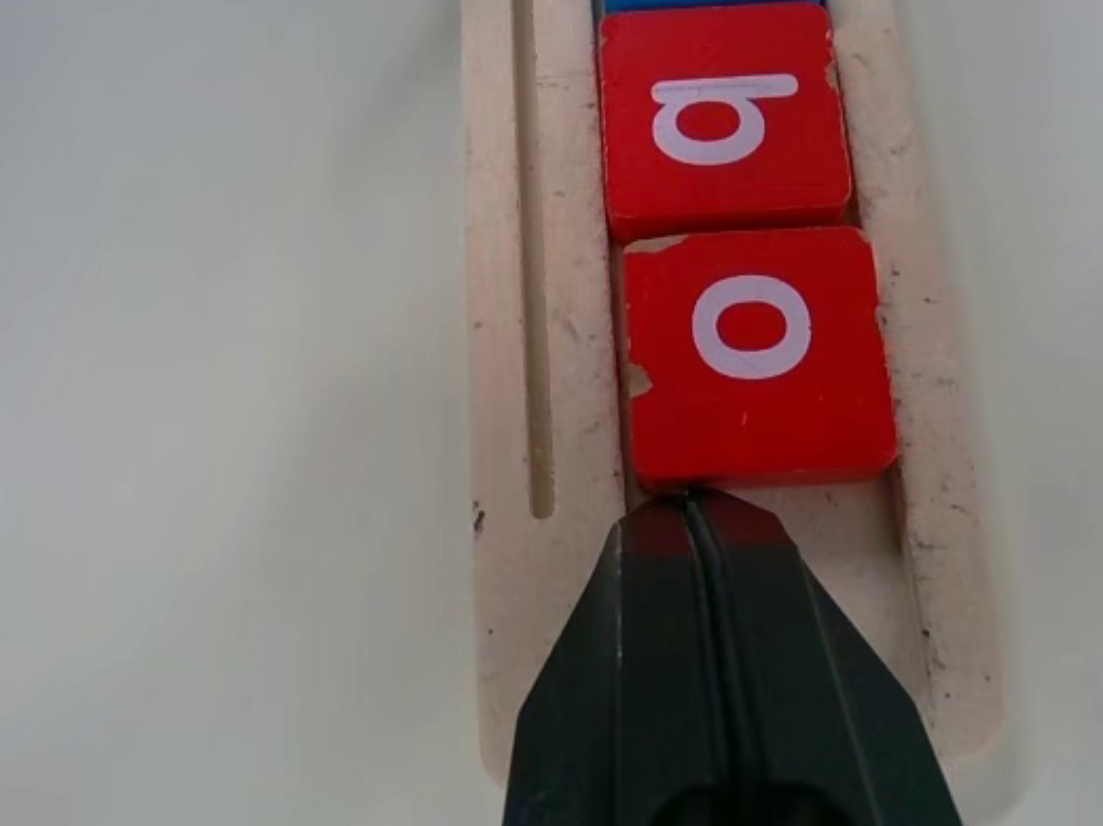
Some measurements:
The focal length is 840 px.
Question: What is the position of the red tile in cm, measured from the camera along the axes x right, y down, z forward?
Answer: 1.0, -4.1, 10.2

